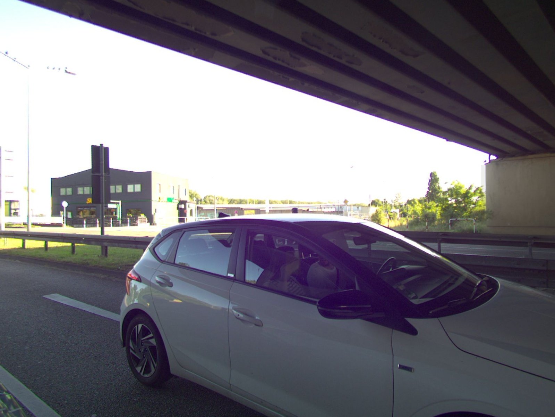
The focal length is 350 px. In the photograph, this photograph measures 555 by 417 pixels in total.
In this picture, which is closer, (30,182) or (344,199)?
(30,182)

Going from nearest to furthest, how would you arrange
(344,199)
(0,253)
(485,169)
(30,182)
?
(0,253) < (30,182) < (485,169) < (344,199)

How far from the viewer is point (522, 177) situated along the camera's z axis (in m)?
20.6

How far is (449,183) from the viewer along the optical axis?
52278mm

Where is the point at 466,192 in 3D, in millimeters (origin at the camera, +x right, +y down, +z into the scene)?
(26184, -2145, 49497)

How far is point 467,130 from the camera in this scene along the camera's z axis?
1551 centimetres

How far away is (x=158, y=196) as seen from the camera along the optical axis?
48.4 metres

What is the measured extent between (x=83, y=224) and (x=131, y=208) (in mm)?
6666

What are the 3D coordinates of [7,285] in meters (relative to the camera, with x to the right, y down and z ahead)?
(-5.90, 1.62, 7.28)

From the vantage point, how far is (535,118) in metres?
16.1

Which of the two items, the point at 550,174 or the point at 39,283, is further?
the point at 550,174

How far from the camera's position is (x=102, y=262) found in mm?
9265

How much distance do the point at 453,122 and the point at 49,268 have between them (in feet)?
50.0

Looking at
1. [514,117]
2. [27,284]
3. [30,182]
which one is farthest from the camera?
[30,182]

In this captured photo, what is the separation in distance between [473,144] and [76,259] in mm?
19065

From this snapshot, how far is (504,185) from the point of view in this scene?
70.8 ft

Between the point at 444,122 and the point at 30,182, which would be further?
the point at 30,182

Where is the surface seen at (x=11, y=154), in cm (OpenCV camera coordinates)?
(-1664, -327, 2089)

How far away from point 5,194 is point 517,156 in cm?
3126

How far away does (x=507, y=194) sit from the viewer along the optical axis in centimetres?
2151

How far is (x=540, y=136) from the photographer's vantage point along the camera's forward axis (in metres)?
17.4

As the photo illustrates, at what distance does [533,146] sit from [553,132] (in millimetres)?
2134

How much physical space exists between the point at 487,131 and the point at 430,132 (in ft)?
13.4
